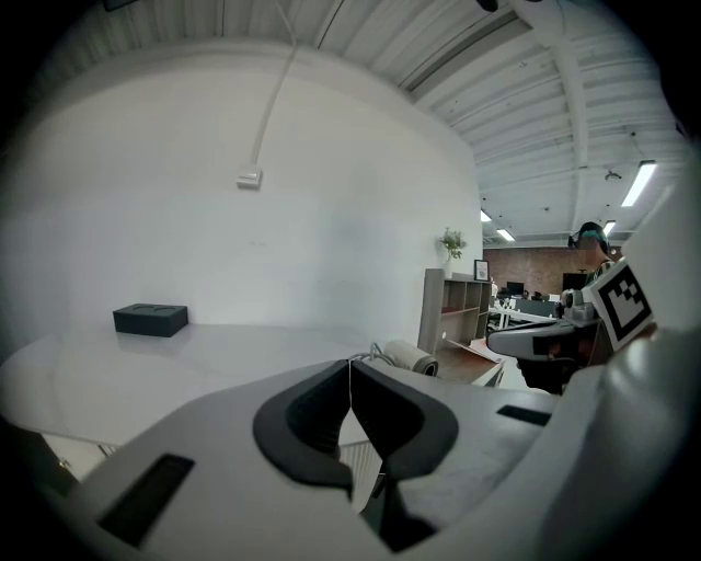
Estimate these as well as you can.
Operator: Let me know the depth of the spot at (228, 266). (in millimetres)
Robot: I'd say 523 millimetres.
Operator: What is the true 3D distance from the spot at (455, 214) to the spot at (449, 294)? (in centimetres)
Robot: About 64.1 centimetres.
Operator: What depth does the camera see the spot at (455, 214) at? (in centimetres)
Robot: About 114.2 centimetres from the camera.
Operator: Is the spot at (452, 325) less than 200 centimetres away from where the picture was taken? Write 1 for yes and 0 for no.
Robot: 1
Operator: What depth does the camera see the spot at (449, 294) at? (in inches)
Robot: It's about 44.6 inches away.
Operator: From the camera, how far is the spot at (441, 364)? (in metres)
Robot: 0.926 metres, roughly.
